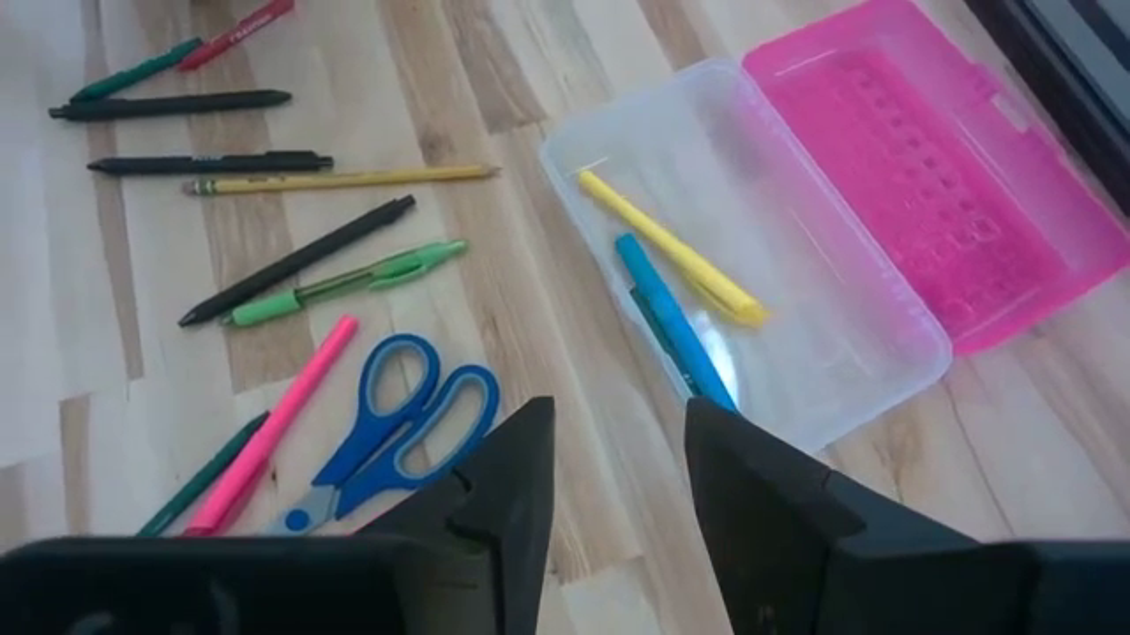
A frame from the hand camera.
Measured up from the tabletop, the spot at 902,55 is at one inch.
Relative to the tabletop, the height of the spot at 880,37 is one inch.
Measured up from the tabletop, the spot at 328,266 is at zero inches.
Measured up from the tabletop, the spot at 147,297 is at zero inches.
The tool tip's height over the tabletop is eight inches.
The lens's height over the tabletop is twelve inches.
